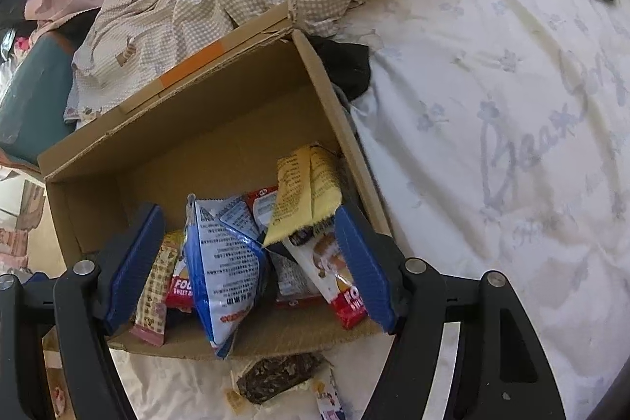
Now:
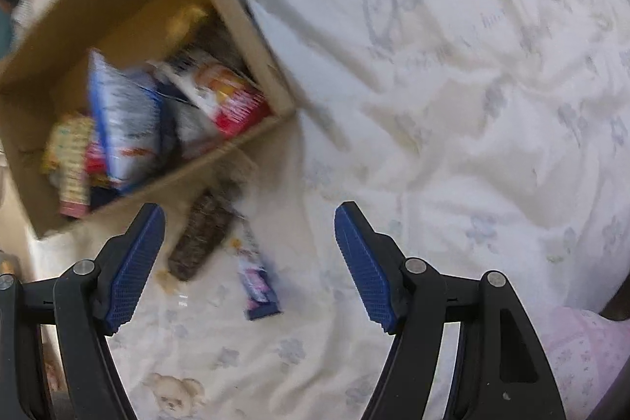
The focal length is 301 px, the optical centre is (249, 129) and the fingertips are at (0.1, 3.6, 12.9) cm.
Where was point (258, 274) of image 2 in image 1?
[336, 415]
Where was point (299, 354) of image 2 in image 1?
out of view
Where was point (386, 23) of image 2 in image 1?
[502, 183]
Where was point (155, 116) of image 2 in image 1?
[256, 273]
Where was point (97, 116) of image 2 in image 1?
[195, 277]
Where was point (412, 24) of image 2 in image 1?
[526, 187]
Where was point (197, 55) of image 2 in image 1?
[319, 225]
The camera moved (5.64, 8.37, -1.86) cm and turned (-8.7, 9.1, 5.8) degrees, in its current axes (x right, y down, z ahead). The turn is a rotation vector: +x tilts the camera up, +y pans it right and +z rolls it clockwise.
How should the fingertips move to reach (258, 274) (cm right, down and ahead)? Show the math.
Match in image 1: (336, 415)
Lens distortion: too large to triangulate
Depth by eye ≈ 21.3 cm
Right of the camera ≈ 0.7 cm
Down from the camera ≈ 11.2 cm
From the fingertips = (right, down, depth) - fingertips = (0.7, 11.2, 21.3) - (0.1, 3.6, 12.9) = (0.6, 7.6, 8.4) cm
Between the fingers? no
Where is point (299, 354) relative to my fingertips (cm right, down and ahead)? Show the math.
Match in image 1: out of view, so can't triangulate
Depth by eye ≈ 17.9 cm
Right of the camera ≈ 3.8 cm
Down from the camera ≈ 17.1 cm
From the fingertips = (right, down, depth) - fingertips = (3.8, 17.1, 17.9) - (0.1, 3.6, 12.9) = (3.7, 13.5, 5.0) cm
Between the fingers? no
